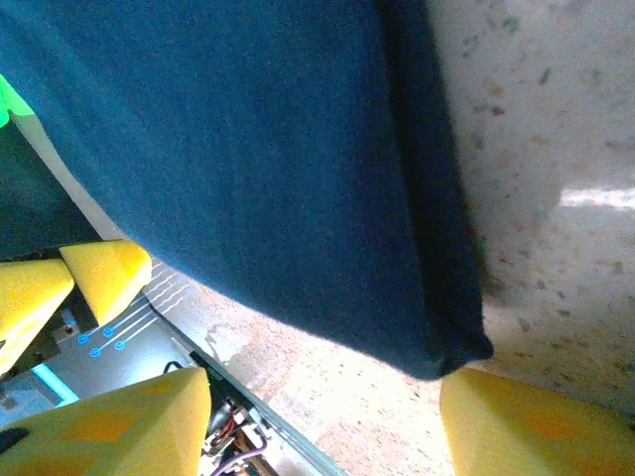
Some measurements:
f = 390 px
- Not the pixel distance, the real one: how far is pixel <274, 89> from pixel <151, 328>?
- 823 mm
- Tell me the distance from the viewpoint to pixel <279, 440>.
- 441 mm
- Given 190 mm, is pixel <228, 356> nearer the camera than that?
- no
